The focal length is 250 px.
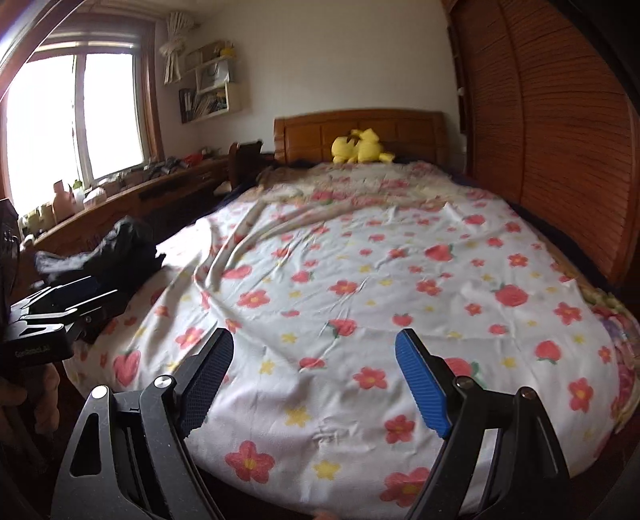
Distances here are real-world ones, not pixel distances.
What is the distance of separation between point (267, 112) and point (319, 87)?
50.8cm

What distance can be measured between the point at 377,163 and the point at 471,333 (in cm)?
152.3

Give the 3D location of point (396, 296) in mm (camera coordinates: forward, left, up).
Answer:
(423, -147, -52)

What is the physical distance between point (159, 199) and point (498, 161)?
198.2cm

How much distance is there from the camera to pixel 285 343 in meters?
0.354

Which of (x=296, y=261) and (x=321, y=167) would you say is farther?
(x=321, y=167)

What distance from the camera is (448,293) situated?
401 mm

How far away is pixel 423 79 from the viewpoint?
142.5 centimetres

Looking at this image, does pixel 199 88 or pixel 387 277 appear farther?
pixel 199 88

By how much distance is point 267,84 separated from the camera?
169.0cm

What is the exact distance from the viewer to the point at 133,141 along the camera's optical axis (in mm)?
1345

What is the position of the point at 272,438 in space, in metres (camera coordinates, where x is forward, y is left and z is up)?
(0.225, 0.046, -0.192)

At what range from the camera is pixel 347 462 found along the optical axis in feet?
0.634

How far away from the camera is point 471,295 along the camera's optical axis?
0.378 meters

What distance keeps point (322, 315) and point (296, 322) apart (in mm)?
45

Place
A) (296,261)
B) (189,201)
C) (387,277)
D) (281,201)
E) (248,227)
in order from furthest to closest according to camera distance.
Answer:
(189,201) > (281,201) > (248,227) > (296,261) > (387,277)

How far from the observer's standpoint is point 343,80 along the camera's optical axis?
1583 mm
